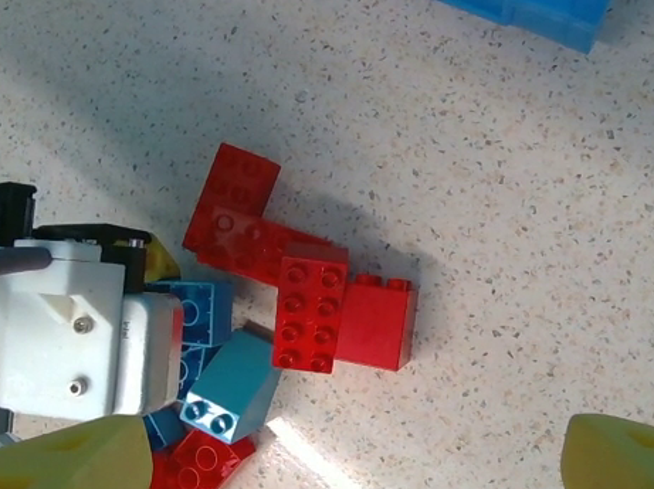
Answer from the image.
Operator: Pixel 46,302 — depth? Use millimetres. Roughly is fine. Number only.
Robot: 184
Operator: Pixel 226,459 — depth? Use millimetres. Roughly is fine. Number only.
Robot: 297
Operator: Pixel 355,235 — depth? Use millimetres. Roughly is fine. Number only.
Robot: 305
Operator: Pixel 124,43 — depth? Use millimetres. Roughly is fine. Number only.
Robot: 364
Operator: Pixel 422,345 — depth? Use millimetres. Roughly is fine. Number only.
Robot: 290
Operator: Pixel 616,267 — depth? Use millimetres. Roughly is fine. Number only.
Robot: 262
